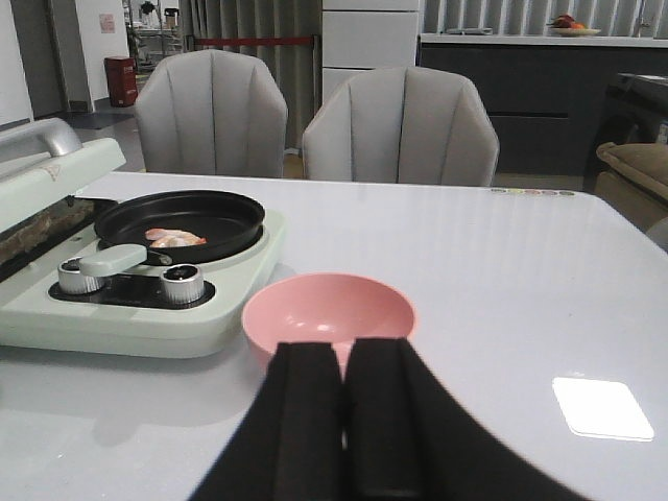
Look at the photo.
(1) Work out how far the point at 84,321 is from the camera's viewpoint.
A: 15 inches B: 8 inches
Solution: A
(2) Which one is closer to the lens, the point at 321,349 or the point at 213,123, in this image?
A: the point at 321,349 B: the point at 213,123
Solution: A
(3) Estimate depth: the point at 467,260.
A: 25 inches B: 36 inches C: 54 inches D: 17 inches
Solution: A
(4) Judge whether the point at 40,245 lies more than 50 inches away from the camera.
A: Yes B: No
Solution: B
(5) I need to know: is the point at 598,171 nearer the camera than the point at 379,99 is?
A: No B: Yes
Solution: A
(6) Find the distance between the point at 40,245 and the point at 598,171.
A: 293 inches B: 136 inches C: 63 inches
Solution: C
